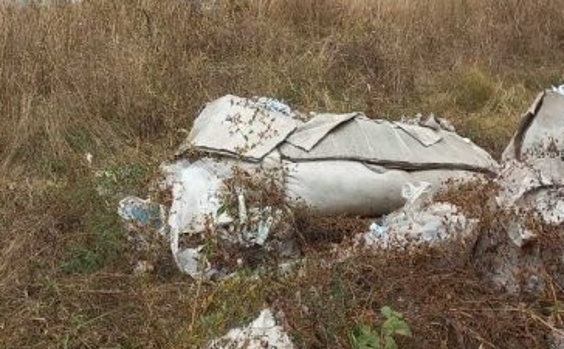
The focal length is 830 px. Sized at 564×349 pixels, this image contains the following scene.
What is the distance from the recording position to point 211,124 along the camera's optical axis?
3.83 metres

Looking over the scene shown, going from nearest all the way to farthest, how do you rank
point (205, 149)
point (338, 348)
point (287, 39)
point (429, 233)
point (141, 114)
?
point (338, 348) → point (429, 233) → point (205, 149) → point (141, 114) → point (287, 39)

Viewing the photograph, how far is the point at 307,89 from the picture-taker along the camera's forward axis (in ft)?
17.8

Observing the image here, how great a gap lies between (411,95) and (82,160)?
2357mm

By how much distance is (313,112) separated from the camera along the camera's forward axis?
16.1 feet

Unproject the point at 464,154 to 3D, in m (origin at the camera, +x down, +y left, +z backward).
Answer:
(-0.10, -0.83, -3.95)

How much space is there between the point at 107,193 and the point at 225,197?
0.74m

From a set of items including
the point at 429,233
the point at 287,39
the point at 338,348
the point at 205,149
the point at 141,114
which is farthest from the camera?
the point at 287,39

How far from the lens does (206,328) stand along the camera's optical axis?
2767mm

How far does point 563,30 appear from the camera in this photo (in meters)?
7.24

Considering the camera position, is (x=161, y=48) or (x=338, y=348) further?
(x=161, y=48)

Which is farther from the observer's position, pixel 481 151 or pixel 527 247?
pixel 481 151

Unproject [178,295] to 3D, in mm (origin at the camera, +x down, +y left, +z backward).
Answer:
(438, 378, -3060)

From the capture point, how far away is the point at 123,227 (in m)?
3.37

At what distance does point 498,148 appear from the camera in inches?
188

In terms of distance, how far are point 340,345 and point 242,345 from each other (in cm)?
28

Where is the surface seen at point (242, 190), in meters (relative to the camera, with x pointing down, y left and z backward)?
(0.06, 0.16, -3.33)

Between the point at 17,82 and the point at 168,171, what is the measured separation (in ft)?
6.25

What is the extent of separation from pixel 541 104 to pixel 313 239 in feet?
3.69

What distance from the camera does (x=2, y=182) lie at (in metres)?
4.12

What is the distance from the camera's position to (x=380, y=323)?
2562mm

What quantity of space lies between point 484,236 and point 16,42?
3.55 m

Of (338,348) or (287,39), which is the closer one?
(338,348)
